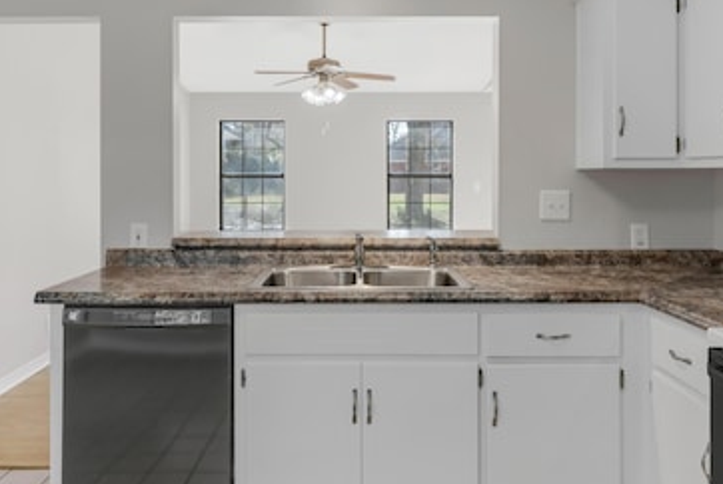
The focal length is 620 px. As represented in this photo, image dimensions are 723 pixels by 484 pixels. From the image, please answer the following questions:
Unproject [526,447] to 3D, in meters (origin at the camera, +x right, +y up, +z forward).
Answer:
(0.56, -0.69, 2.22)

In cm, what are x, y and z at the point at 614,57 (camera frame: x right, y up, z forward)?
(99, 73, 240)

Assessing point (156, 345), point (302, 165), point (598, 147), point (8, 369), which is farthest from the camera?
point (302, 165)

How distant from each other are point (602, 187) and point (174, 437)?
200 centimetres

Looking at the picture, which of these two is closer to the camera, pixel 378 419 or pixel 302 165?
pixel 378 419

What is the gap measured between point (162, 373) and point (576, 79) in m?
2.07

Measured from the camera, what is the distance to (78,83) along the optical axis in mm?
4477

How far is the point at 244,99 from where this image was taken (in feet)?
25.1

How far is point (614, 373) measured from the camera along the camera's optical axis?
2.19 metres

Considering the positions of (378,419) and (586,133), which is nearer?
(378,419)

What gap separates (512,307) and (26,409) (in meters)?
2.80

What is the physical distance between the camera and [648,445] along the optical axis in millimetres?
2183

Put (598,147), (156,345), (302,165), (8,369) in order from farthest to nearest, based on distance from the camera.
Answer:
(302,165) > (8,369) > (598,147) > (156,345)

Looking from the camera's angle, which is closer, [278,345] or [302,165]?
[278,345]

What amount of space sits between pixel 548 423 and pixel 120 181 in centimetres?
199

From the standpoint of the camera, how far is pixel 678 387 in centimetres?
197

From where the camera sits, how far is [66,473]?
7.29 ft

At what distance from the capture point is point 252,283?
7.75 ft

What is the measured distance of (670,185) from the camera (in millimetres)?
2726

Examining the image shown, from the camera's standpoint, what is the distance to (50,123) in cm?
417

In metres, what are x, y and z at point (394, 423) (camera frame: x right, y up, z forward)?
(0.11, -0.61, 2.20)

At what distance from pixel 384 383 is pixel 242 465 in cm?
56

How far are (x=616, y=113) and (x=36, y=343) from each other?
3.77 m
